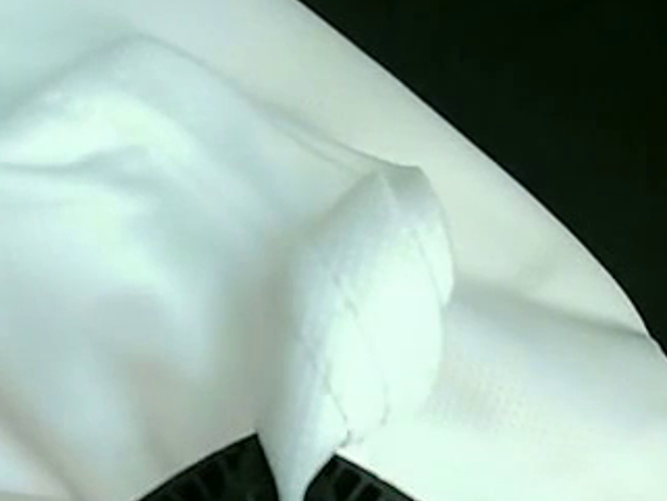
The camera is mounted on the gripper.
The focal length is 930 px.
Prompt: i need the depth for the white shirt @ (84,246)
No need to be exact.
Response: 15 cm.

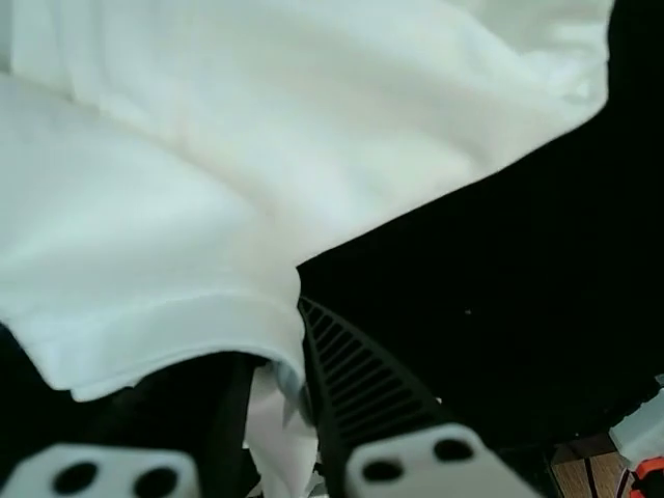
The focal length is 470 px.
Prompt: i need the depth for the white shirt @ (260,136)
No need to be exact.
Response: 16 cm.

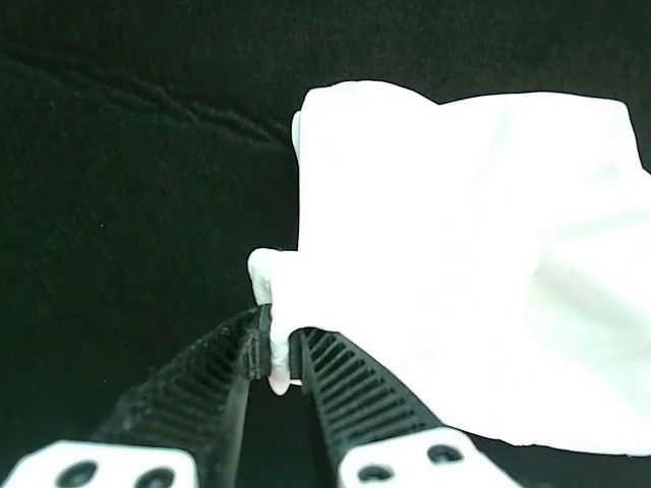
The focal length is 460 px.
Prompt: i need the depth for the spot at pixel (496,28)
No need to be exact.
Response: 21 cm.

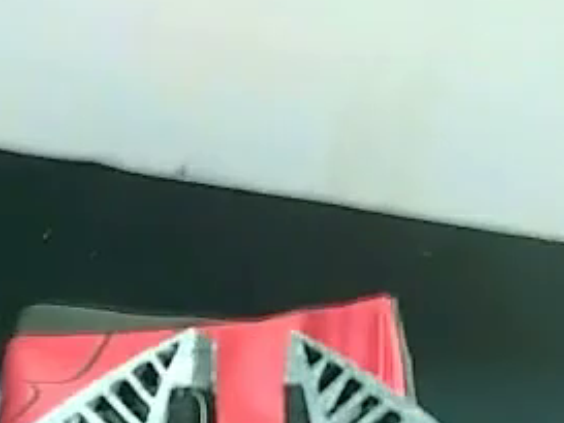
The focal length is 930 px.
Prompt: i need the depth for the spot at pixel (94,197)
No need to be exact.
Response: 49 cm.

